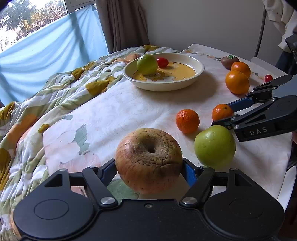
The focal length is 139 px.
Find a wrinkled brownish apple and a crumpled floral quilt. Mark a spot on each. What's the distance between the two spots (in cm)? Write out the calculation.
Wrinkled brownish apple: at (149, 160), depth ~ 11.1 cm
Crumpled floral quilt: at (37, 103), depth ~ 58.0 cm
Offset in the image plane ~ 64.5 cm
Depth offset = 58.0 - 11.1 = 46.9 cm
Straight-line distance = sqrt(offset in the image plane**2 + depth offset**2) = sqrt(64.5**2 + 46.9**2) = 79.7 cm
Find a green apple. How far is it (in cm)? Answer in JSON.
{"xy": [214, 146], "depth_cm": 13.0}
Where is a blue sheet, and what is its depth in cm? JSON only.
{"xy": [46, 48], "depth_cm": 86.1}
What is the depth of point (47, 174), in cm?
36.3
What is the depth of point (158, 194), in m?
0.141
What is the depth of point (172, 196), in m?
0.139
